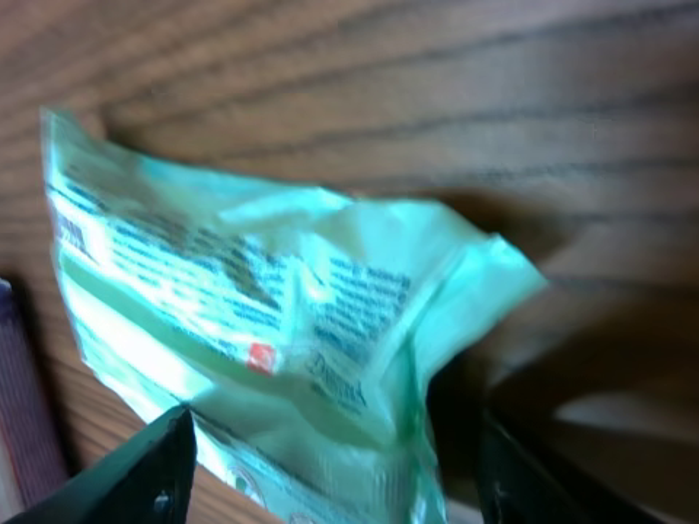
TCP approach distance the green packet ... 1.1cm.
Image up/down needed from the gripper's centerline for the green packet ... Up.
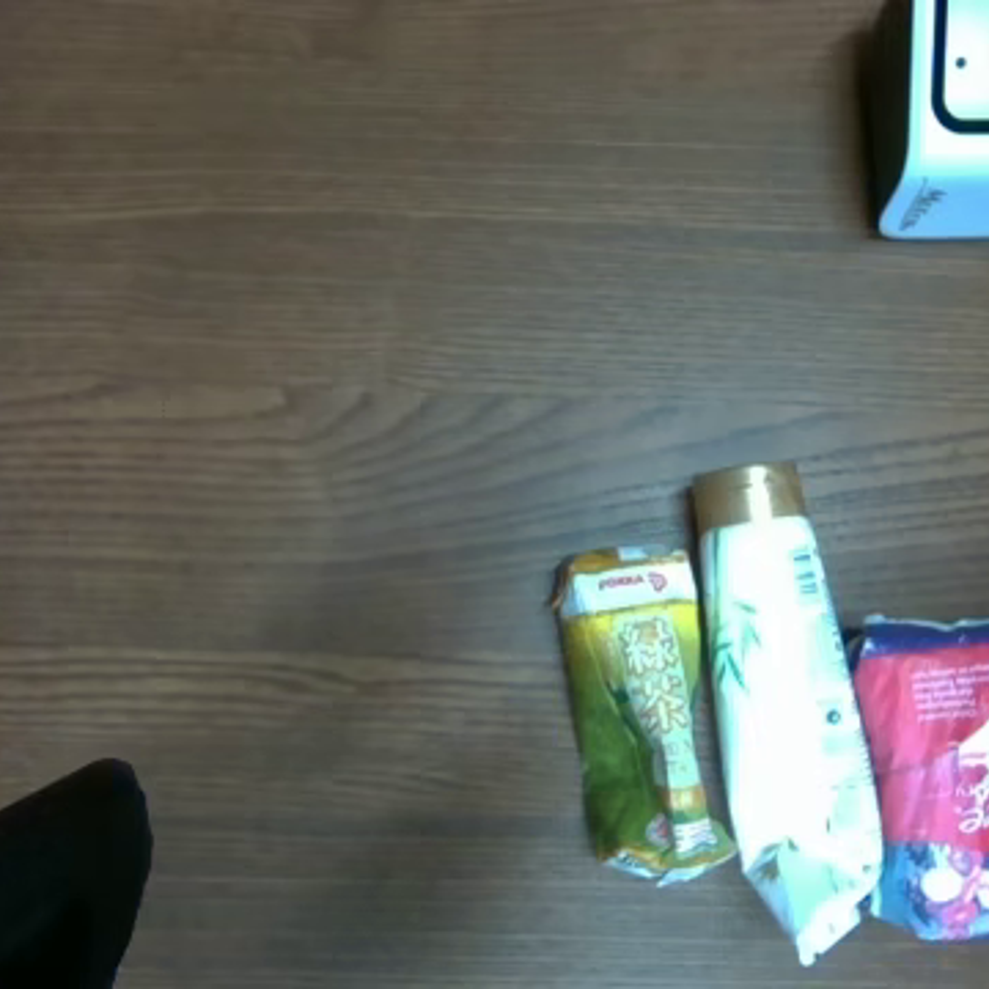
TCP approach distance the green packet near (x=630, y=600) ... 24.4cm.
